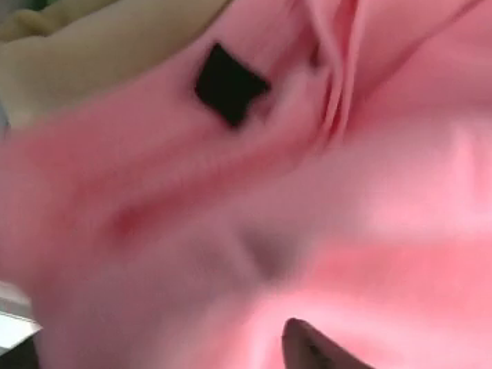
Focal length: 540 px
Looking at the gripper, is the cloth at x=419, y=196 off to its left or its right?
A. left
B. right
B

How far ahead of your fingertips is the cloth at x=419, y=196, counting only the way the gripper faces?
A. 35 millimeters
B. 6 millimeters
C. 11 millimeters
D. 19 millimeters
A

